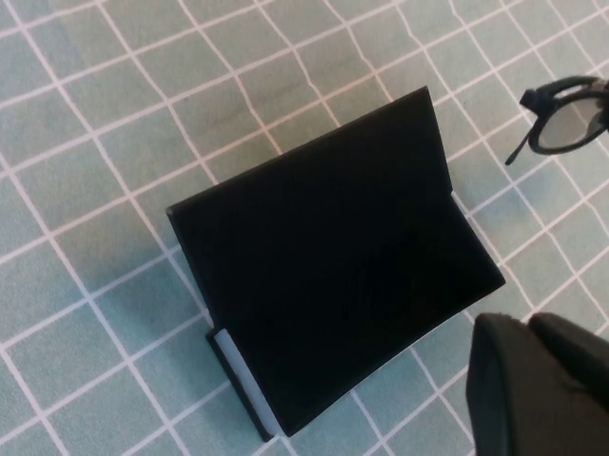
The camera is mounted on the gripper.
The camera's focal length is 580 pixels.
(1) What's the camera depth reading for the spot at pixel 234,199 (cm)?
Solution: 28.0 cm
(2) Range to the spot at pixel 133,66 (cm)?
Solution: 35.0 cm
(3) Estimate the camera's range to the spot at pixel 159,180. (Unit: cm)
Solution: 33.6 cm
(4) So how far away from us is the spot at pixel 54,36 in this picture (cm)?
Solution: 34.0 cm
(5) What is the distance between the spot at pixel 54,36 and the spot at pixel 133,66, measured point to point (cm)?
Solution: 4.6 cm
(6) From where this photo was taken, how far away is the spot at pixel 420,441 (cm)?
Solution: 34.0 cm
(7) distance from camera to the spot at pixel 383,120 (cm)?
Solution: 31.6 cm
